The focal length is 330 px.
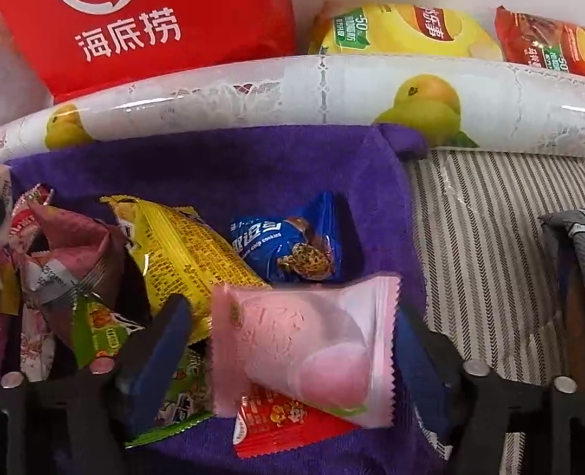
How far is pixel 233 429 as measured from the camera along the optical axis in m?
0.136

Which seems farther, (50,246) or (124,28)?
(124,28)

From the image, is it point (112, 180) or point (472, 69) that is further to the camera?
point (112, 180)

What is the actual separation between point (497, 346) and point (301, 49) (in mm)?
270

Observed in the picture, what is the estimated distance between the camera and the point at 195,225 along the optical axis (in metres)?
0.147

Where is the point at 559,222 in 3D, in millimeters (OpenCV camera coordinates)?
(152, -5, 145)

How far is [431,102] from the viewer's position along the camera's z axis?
6.40 inches

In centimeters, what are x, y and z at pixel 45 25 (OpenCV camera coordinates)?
(-19.3, -15.9, 16.5)

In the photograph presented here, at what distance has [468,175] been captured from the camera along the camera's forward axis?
0.202 metres

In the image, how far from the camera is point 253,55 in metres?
0.201

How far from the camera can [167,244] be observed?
0.136 metres

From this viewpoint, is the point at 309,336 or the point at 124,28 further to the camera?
the point at 124,28

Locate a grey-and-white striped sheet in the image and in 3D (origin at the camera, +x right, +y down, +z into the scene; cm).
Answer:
(483, 234), at (11.6, 0.0, 18.0)

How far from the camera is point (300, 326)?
100 mm

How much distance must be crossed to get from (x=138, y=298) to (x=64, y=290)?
0.135ft

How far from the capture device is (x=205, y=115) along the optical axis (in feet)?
0.605

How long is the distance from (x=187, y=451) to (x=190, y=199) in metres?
0.149

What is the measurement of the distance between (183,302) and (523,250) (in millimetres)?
190
